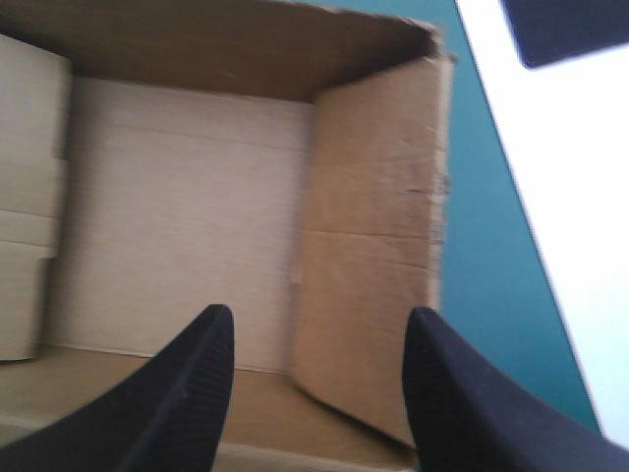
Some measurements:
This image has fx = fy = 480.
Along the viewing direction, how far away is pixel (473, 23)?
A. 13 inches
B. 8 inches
A
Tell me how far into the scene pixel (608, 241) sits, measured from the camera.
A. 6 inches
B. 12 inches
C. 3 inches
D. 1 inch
B
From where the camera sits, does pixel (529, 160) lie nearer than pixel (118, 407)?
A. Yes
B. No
B
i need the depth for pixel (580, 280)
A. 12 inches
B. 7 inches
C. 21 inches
A
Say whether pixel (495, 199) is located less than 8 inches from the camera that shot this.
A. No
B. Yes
A
